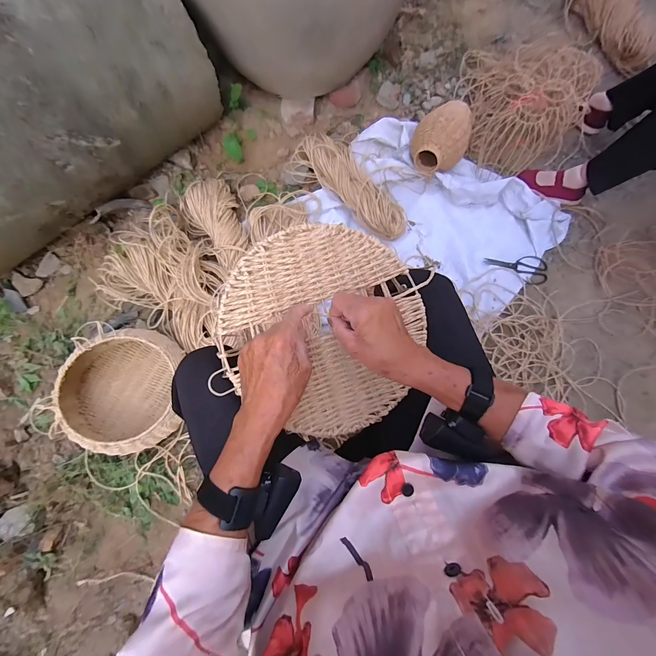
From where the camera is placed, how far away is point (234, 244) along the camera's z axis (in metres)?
0.929

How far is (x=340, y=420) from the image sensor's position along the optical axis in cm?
41.6

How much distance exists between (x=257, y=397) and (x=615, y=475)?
1.067 ft

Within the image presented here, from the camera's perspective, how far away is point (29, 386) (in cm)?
89.4

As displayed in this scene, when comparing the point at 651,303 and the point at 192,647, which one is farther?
the point at 651,303

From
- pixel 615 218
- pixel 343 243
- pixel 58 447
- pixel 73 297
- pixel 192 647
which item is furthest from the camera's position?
pixel 615 218

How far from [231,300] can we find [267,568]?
31.6 centimetres

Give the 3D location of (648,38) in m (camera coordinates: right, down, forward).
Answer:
(1.304, -1.177, 1.236)

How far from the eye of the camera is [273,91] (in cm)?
117.8

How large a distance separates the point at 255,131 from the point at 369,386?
1129 mm

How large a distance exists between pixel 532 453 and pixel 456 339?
0.173m

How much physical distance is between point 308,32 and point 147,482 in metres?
1.271

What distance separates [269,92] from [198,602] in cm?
149.1

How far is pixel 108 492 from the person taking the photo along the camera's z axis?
780mm

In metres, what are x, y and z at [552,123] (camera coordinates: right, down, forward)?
(0.717, -0.653, 0.974)

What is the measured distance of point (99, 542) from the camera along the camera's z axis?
771 millimetres

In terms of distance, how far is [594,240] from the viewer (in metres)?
1.034

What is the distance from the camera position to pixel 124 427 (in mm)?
842

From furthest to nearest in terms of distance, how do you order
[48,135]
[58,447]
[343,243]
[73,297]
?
[73,297], [58,447], [48,135], [343,243]

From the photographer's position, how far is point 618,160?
0.927m

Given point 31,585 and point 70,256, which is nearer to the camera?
point 31,585

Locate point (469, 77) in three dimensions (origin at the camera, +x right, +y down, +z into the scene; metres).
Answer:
(0.560, -0.990, 1.201)
